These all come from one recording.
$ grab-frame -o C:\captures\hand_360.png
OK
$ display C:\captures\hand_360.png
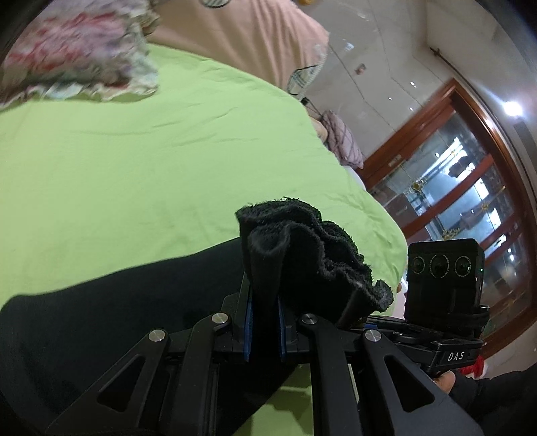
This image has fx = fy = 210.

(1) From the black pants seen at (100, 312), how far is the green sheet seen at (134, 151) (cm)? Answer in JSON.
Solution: {"answer_cm": 17.6}
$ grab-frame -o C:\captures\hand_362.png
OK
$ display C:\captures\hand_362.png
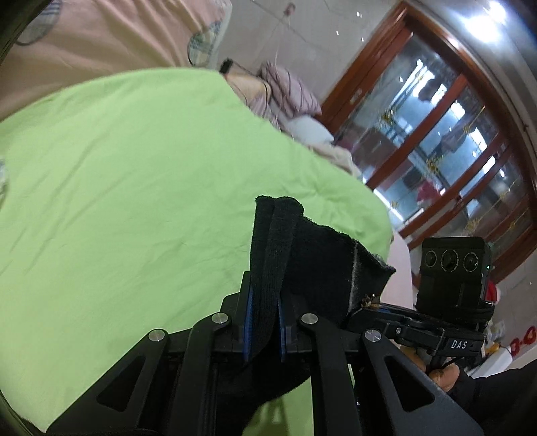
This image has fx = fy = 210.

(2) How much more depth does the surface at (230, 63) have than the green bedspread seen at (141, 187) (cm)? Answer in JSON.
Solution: {"answer_cm": 46.8}
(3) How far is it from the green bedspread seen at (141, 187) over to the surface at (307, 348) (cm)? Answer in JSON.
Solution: {"answer_cm": 25.5}
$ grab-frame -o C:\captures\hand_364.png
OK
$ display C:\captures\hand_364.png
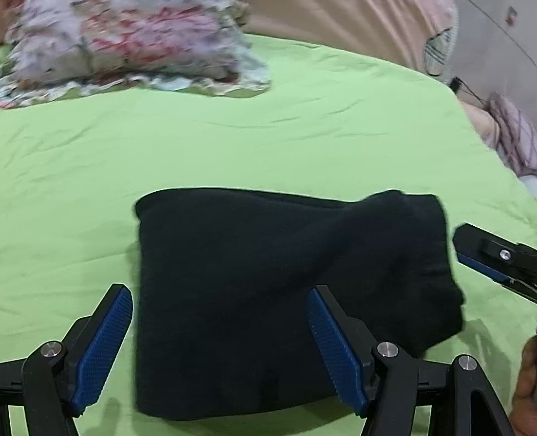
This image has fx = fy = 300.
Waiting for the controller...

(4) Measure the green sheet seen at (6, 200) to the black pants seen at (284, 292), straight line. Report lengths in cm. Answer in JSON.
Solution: {"answer_cm": 27.3}
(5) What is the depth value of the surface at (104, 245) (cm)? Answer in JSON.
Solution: {"answer_cm": 22.4}
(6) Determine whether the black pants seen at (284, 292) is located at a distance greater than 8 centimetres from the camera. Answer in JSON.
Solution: {"answer": true}
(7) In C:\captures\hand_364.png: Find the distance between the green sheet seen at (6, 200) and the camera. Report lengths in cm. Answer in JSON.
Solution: {"answer_cm": 21.2}
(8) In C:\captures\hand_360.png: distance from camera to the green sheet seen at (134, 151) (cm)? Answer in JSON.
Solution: {"answer_cm": 19.1}
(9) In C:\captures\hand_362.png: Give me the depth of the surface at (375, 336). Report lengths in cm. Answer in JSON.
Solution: {"answer_cm": 6.4}
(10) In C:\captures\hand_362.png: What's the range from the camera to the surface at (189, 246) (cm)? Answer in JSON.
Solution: {"answer_cm": 22.4}
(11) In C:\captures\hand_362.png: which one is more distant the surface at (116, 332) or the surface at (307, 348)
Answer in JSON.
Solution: {"answer": "surface at (116, 332)"}
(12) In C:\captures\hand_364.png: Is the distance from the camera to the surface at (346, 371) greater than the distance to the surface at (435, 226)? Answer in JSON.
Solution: {"answer": false}
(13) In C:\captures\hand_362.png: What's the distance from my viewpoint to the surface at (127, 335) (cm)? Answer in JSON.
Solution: {"answer_cm": 14.0}
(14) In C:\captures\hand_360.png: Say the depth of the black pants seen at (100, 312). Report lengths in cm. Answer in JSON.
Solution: {"answer_cm": 9.2}
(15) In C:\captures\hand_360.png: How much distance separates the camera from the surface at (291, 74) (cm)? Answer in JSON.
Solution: {"answer_cm": 60.7}
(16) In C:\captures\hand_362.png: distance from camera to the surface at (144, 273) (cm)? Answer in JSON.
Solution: {"answer_cm": 18.1}
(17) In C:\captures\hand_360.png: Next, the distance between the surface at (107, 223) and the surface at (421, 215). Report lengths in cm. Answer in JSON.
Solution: {"answer_cm": 227.9}
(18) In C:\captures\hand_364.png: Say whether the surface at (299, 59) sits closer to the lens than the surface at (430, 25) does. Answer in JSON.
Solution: {"answer": true}
